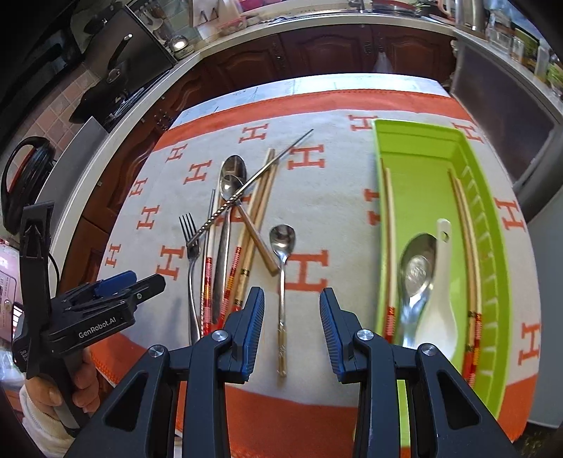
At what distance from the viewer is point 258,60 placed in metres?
0.664

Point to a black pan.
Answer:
[116,59]

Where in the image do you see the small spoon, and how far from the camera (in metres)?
(281, 246), 0.208 metres

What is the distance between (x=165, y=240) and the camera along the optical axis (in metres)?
0.265

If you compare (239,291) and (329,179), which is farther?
(329,179)

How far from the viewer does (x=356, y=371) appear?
0.214ft

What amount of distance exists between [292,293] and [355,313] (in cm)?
6.0

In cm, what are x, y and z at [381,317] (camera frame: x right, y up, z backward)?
(5.8, -4.8, -12.4)

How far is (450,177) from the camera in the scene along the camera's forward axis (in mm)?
195

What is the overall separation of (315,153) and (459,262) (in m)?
0.211

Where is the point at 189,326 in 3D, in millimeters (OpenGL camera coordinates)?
(-109, -90, -203)

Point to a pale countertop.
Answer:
(299, 25)

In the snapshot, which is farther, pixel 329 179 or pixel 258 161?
pixel 258 161

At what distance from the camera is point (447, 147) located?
0.636 feet

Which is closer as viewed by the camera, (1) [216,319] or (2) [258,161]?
(1) [216,319]

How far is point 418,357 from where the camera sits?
0.212 ft

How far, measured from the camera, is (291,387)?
0.513 feet

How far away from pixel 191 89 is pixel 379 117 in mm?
775

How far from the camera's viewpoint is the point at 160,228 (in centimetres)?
27.7

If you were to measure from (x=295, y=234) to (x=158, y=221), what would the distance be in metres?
0.220
